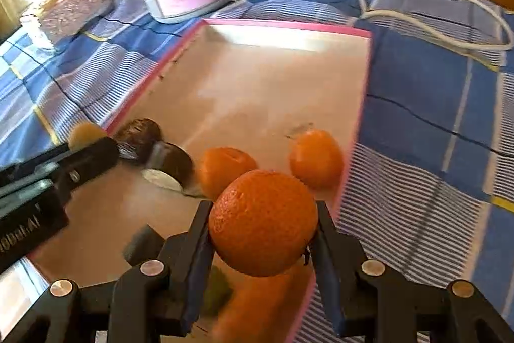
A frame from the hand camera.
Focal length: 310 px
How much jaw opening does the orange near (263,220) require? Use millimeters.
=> 33 millimeters
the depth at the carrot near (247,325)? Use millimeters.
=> About 128 millimeters from the camera.
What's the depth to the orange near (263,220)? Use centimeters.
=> The camera is 9.3 centimeters from the orange near (263,220).
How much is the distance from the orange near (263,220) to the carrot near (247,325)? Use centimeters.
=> Just about 7.6 centimeters.
